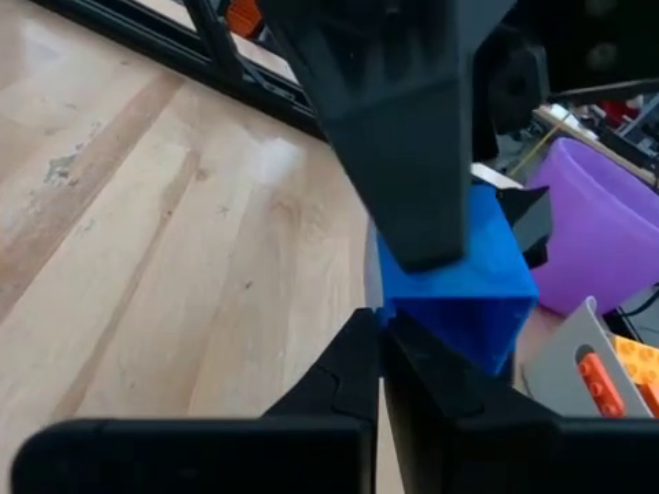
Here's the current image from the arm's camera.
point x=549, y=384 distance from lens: 34 cm
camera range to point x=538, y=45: 15 cm
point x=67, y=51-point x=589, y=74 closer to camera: point x=589, y=74
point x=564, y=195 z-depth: 41 cm
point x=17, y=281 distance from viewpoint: 22 cm
